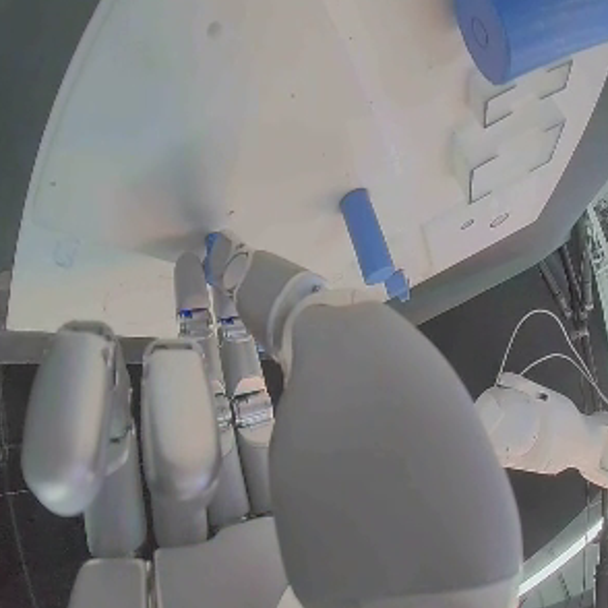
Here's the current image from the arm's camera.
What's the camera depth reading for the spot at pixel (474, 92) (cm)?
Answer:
10.9 centimeters.
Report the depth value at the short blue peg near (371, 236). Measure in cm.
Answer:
13.5 centimeters.
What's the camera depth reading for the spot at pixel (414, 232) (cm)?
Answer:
22.6 centimeters.
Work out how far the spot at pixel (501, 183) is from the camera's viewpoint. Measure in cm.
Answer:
15.5 centimeters.
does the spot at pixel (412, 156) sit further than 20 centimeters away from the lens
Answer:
No.
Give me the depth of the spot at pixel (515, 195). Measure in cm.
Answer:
21.2 centimeters.
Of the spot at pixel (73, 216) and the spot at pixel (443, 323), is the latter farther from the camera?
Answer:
Yes.
